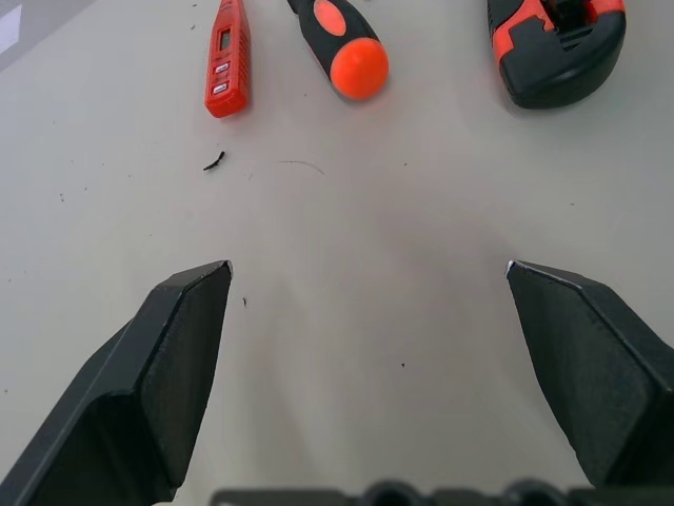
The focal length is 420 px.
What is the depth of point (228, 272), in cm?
10.5
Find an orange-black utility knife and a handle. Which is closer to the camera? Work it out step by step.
Orange-black utility knife: pixel (558, 47), depth ≈ 11.5 cm
Handle: pixel (344, 44), depth ≈ 14.6 cm
Comparison: 11.5 < 14.6
Closer to the camera: orange-black utility knife
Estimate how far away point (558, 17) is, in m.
0.126
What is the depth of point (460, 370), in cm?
10.1
